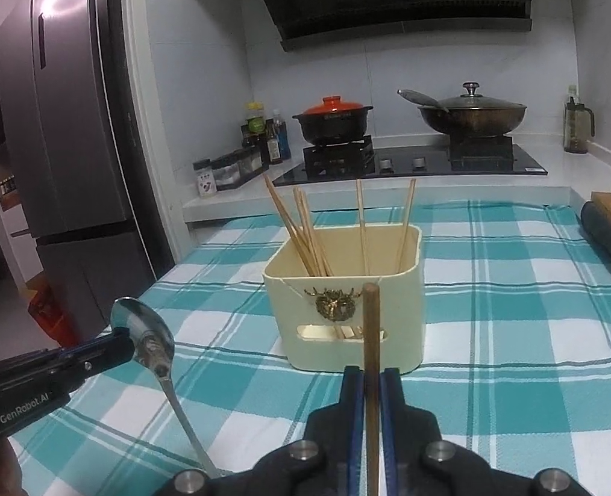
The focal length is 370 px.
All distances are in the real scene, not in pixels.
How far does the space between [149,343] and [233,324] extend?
31.5 centimetres

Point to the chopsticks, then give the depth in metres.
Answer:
(308, 234), 0.461 metres

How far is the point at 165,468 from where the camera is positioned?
309mm

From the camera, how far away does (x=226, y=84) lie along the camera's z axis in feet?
4.098

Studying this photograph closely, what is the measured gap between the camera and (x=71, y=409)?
0.410m

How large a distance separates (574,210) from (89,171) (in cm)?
137.2

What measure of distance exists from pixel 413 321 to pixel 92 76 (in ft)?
3.710

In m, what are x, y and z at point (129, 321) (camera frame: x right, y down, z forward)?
(-0.122, 0.047, 0.230)

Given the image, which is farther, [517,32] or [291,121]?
[291,121]

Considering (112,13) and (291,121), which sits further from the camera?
(291,121)

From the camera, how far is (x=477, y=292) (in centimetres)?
47.1

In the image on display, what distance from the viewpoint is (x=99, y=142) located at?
1001mm

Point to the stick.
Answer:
(372, 404)

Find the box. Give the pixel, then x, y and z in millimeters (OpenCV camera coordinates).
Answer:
(346, 309), at (39, 59, 351)

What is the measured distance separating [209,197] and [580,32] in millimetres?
1346

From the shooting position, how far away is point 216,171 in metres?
1.091

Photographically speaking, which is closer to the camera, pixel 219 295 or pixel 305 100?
pixel 219 295

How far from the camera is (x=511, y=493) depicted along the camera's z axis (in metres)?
0.054

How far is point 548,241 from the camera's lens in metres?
0.563

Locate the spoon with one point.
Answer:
(146, 337)

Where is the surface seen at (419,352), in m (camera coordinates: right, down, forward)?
(0.121, 0.112, 0.371)

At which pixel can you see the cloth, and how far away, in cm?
[526, 343], 35.8 cm
